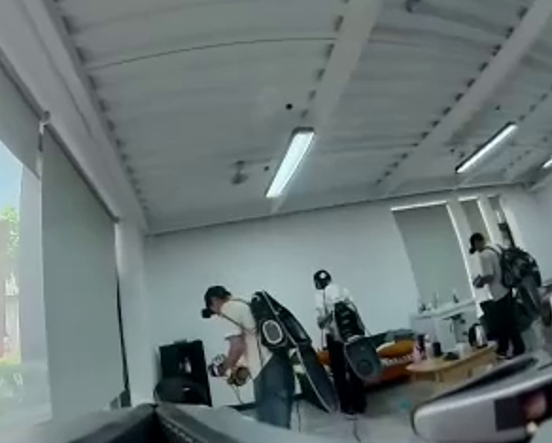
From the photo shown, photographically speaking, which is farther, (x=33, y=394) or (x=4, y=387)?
(x=33, y=394)

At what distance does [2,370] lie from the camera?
2.103ft

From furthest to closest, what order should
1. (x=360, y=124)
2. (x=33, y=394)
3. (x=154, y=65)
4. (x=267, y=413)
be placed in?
(x=360, y=124) > (x=154, y=65) > (x=267, y=413) > (x=33, y=394)

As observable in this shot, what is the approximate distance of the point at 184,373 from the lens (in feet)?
9.83

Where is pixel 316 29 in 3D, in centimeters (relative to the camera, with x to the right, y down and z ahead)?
(37.7, -135.0, 201.8)

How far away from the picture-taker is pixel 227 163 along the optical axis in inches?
128.31

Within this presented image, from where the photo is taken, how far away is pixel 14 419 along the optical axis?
617 millimetres

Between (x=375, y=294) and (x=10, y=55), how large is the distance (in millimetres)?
4896

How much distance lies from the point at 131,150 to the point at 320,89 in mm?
1782

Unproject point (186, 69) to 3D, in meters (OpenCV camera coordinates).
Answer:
(-0.562, -1.123, 1.933)

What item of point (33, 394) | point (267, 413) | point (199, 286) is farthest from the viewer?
point (199, 286)

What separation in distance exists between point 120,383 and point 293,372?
1.66 metres

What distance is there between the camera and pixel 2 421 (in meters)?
0.56

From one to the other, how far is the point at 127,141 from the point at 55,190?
1061mm

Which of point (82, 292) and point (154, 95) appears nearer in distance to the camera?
point (82, 292)

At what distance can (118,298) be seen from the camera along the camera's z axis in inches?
102.01

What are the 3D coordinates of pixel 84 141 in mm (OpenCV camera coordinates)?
(-1354, -664, 1781)

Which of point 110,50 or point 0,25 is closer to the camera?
point 0,25

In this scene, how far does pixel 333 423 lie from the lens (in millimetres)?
2605

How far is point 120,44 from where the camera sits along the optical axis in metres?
1.53

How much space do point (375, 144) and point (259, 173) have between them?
1.50 metres

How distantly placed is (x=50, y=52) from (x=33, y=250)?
1156mm

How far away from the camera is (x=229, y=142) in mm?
2917
